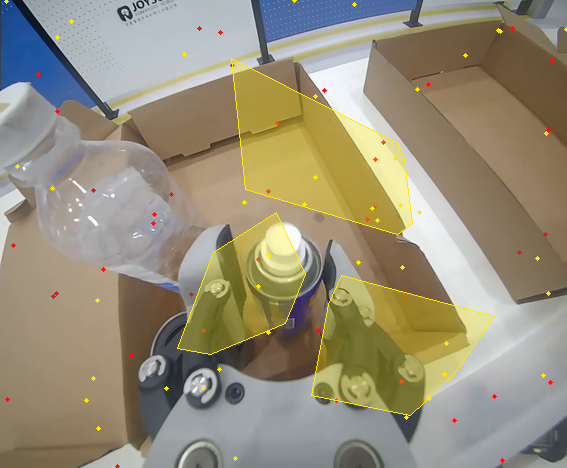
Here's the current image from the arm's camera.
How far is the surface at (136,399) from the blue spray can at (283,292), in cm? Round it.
Around 13 centimeters.

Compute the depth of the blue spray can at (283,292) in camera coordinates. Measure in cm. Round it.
Around 10 centimeters.

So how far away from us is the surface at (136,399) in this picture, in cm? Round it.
Around 13 centimeters.

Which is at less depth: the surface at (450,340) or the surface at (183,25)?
The surface at (450,340).

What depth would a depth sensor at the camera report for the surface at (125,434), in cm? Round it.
Around 12 centimeters.

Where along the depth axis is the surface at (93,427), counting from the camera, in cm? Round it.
Around 13 centimeters.

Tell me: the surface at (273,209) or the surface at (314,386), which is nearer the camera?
The surface at (314,386).

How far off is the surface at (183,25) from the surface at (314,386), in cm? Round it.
Around 231 centimeters.

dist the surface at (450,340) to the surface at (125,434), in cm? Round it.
Around 20 centimeters.

